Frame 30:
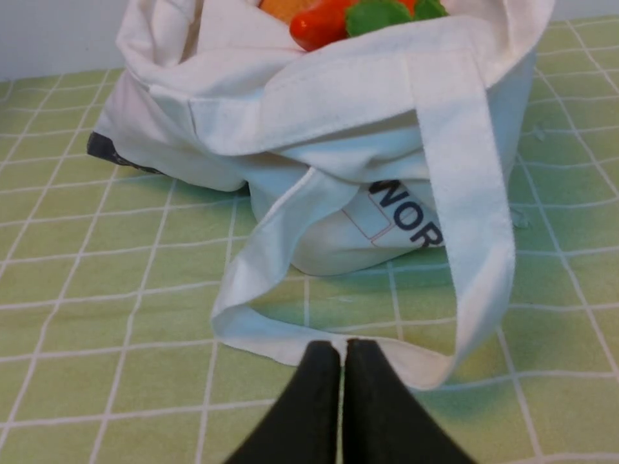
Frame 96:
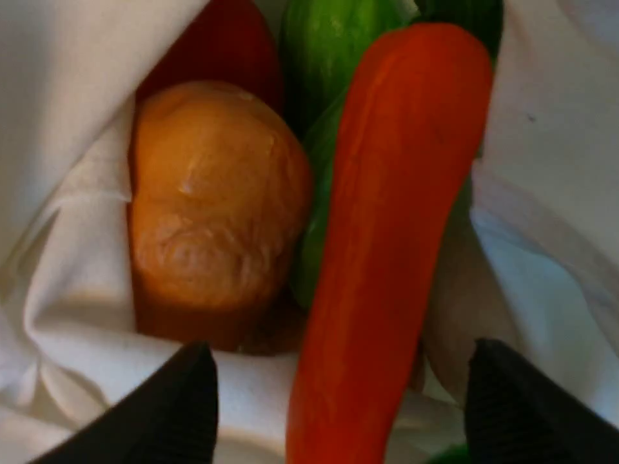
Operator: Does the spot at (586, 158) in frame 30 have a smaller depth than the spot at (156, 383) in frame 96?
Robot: No.
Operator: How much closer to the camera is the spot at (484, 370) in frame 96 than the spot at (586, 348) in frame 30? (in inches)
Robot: 6.2
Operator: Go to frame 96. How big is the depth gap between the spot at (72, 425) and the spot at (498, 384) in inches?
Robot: 2.3
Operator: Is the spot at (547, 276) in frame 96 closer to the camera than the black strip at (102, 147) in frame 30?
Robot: Yes.
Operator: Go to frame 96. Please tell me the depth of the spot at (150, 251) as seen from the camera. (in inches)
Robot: 6.1
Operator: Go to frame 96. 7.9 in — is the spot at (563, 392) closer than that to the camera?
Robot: Yes.
